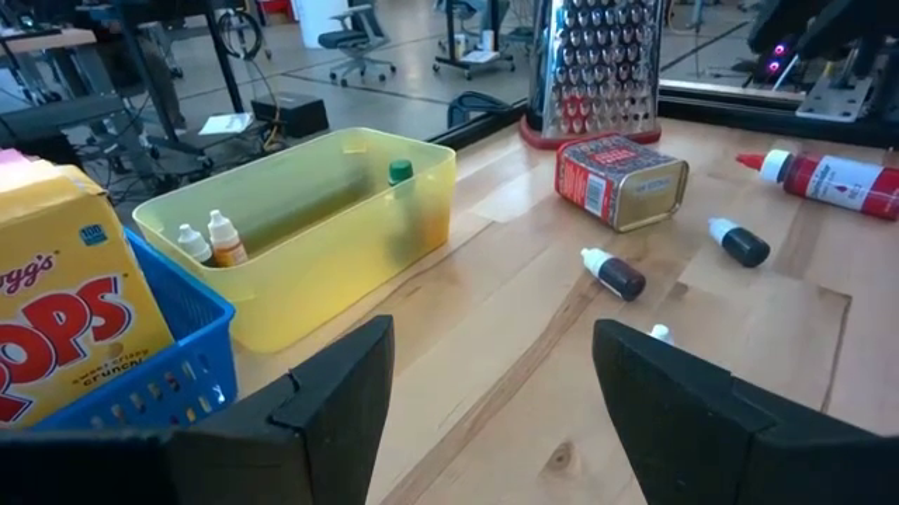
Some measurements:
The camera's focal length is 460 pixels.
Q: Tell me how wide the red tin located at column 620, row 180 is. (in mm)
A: It measures about 101 mm.
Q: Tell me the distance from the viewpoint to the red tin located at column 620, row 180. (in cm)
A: Depth: 32.2 cm.
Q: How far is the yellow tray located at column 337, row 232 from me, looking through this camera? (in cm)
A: 26.1 cm or so.
